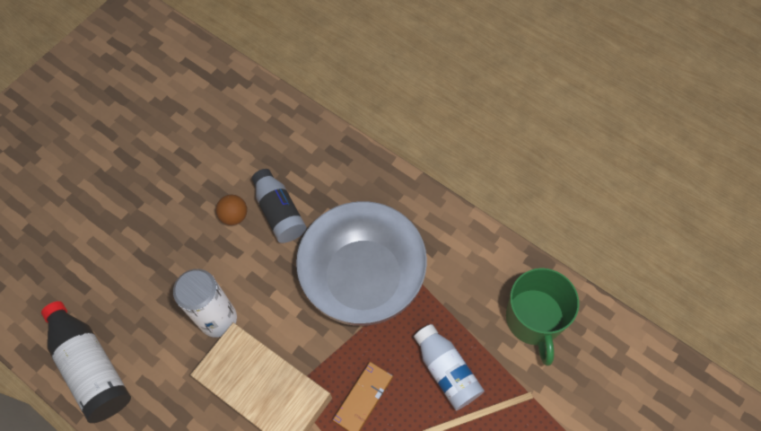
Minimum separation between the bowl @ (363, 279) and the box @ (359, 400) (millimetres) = 48
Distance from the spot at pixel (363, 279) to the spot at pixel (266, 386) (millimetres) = 199
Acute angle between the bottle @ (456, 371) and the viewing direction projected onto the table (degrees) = 30
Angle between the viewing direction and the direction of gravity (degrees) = 25
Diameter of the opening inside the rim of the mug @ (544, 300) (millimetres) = 83
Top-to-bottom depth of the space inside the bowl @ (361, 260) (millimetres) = 57
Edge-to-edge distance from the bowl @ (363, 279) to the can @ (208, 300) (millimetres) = 97
